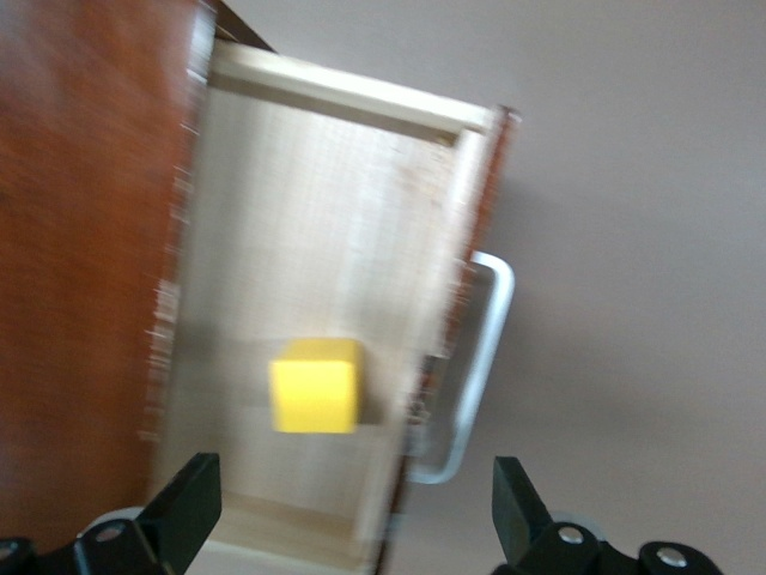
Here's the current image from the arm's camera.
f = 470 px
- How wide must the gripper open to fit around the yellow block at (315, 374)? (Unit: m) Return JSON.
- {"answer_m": 0.057}
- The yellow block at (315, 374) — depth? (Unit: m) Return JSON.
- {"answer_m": 0.291}
